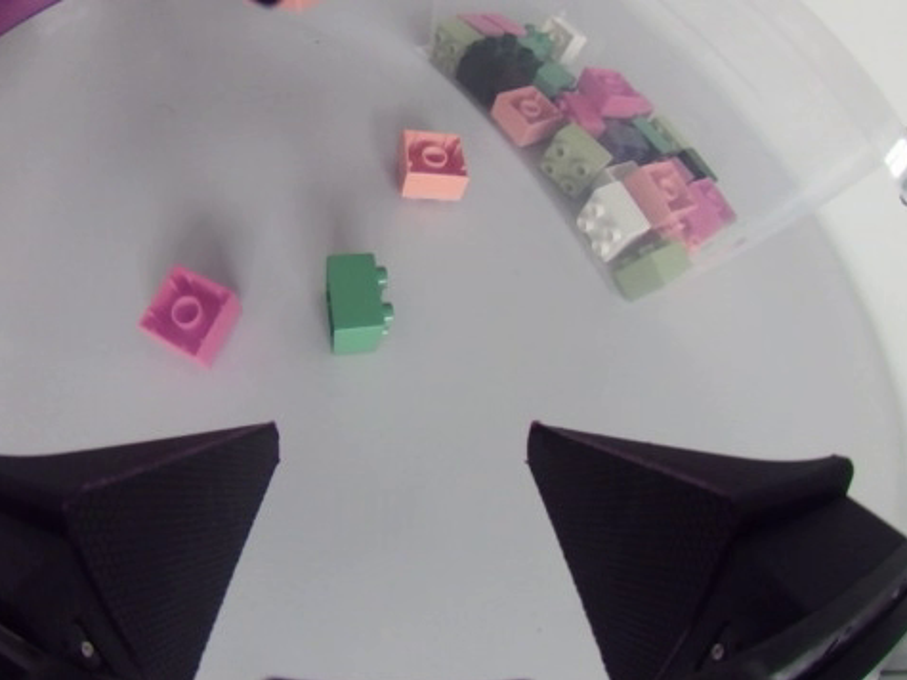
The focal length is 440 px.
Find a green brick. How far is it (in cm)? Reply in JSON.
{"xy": [356, 302], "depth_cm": 16.1}
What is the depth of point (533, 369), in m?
0.20
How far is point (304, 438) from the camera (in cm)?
16.9
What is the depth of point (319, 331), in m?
0.19
